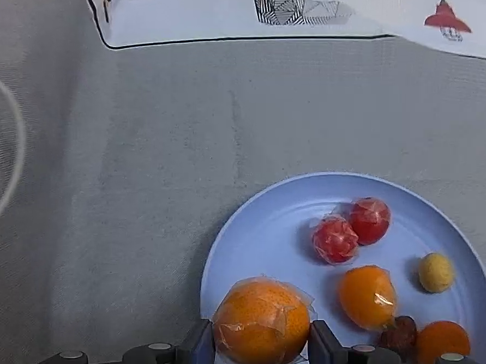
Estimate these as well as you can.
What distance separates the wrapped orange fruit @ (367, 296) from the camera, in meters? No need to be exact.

0.24 m

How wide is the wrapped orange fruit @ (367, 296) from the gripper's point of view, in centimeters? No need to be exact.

4 cm

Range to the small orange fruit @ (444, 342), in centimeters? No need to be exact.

23 cm

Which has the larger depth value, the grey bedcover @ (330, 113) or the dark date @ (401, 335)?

the grey bedcover

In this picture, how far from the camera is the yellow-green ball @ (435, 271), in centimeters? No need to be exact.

26 cm

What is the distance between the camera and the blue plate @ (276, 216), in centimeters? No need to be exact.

28 cm

